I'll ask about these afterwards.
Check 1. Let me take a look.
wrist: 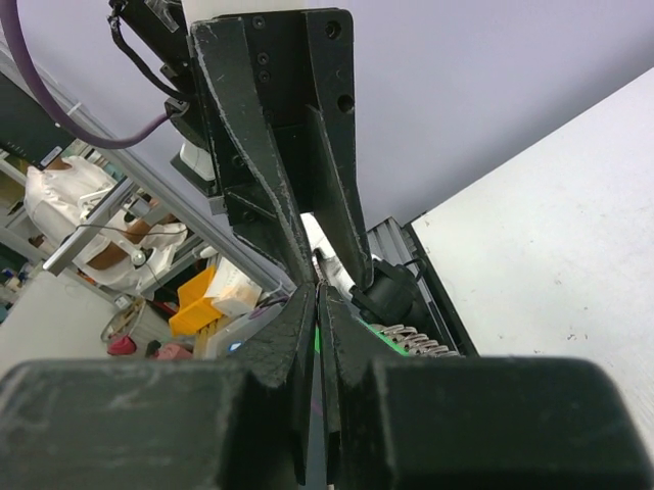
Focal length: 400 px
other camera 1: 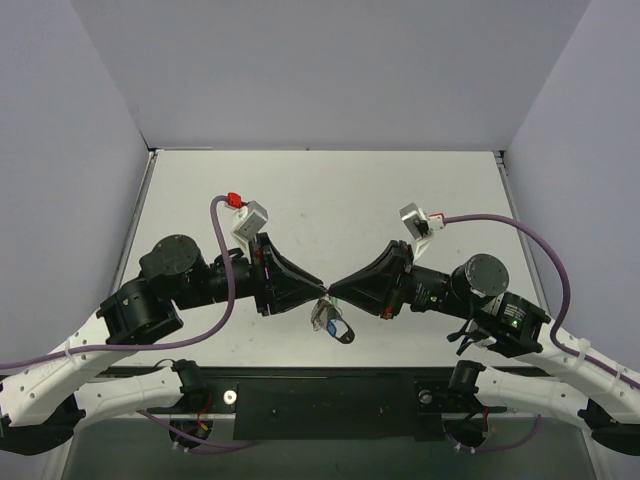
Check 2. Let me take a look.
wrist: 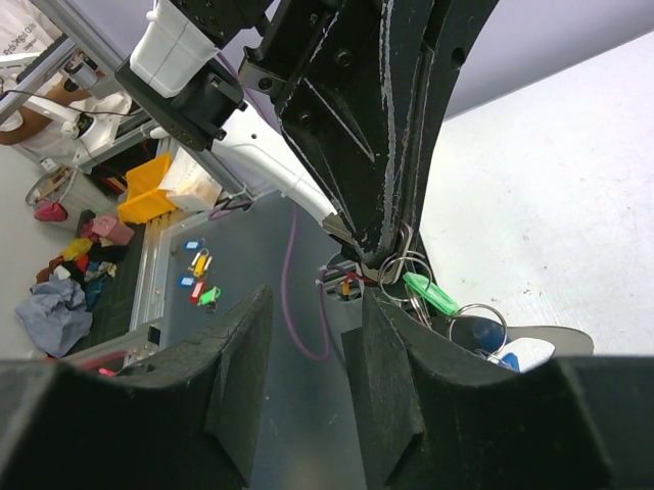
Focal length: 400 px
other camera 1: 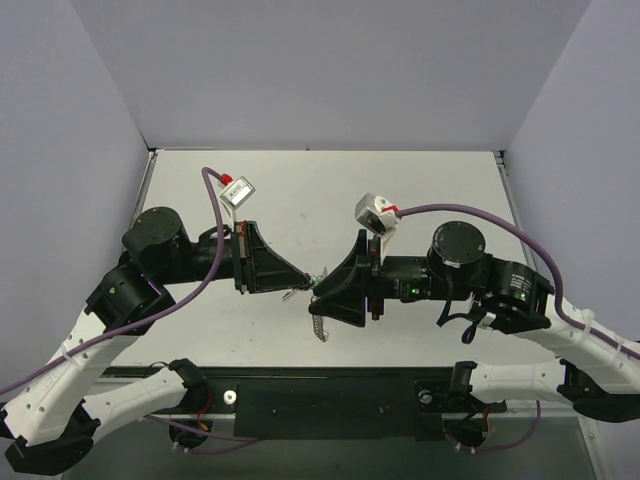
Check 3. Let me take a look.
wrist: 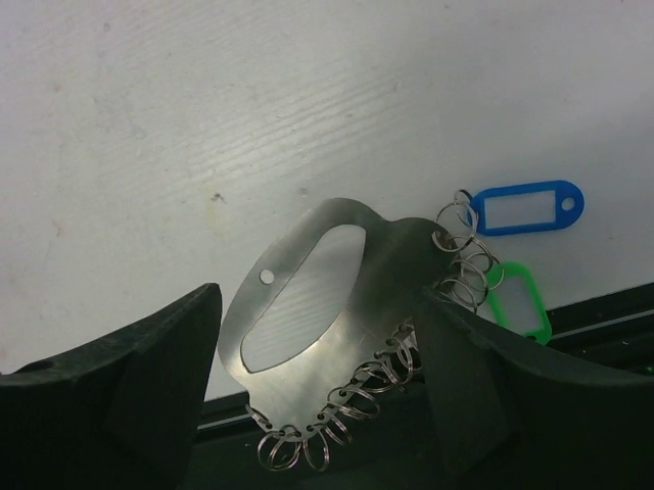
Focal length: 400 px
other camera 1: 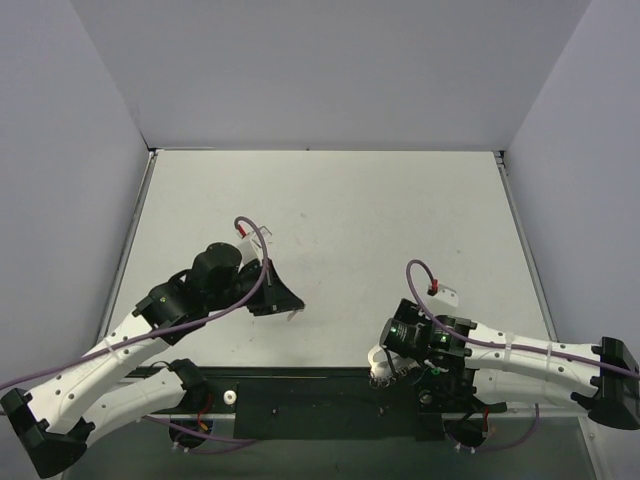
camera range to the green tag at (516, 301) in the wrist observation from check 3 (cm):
19.1
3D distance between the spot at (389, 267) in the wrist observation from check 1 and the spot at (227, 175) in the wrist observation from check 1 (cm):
37.3
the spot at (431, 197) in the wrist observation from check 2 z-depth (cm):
67.2
